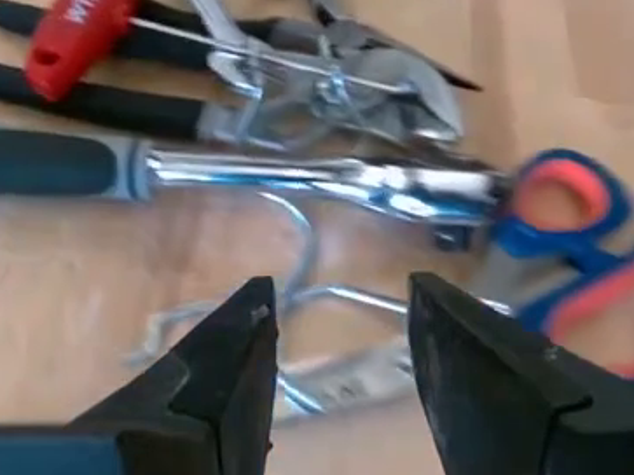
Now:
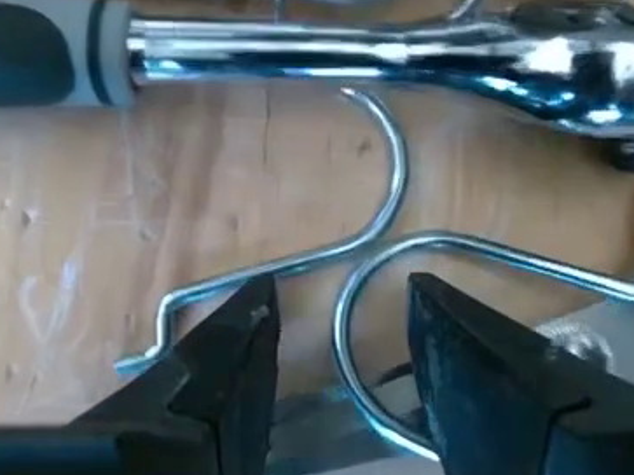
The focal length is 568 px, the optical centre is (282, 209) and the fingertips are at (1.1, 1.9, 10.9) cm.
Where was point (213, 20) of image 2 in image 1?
[201, 154]
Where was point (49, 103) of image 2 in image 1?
[100, 194]
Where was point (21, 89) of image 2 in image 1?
[84, 185]
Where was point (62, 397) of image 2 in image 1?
[83, 376]
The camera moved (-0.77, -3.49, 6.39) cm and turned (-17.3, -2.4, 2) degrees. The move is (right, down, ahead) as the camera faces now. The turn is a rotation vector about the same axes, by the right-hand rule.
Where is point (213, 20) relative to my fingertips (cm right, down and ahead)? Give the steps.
In image 1: (201, 154)
Lens distortion: small
Without the rotation = (201, 154) rotated by (17.3, 2.4, -2) degrees = (215, -26)
Disparity in y = -26 - 20 = -46 px
Pixels from centre = -26 - 209 = -235 px
Depth = (focal length * move down - pixels from centre * move ahead) / disparity = (568 * (-3.49) - (-235) * 6.39) / (-46) = (-1982.32 - (-1501.65)) / (-46) = -480.67 / (-46) = 10.4 cm
Right of the camera = (x - centre x) * depth / focal length = (213 - 282) * 10.4 / 568 = -1.3 cm
Down from the camera = (y - centre y) * depth / focal length = (20 - 209) * 10.4 / 568 = -3.5 cm
Offset = (right, down, depth) - fingertips = (-1.3, -3.5, 10.4) - (1.1, 1.9, 10.9) = (-2.4, -5.4, -0.5) cm
Between the fingers? no
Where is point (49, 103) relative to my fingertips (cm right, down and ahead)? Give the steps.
In image 1: (100, 194)
Lens distortion: small
Without the rotation = (100, 194) rotated by (17.3, 2.4, -2) degrees = (114, 23)
Disparity in y = 23 - 103 = -80 px
Pixels from centre = 23 - 209 = -186 px
Depth = (focal length * move down - pixels from centre * move ahead) / disparity = (568 * (-3.49) - (-186) * 6.39) / (-80) = (-1982.32 - (-1188.54)) / (-80) = -793.78 / (-80) = 9.9 cm
Right of the camera = (x - centre x) * depth / focal length = (49 - 282) * 9.9 / 568 = -4.1 cm
Down from the camera = (y - centre y) * depth / focal length = (103 - 209) * 9.9 / 568 = -1.8 cm
Offset = (right, down, depth) - fingertips = (-4.1, -1.8, 9.9) - (1.1, 1.9, 10.9) = (-5.2, -3.7, -1.0) cm
Between the fingers? no
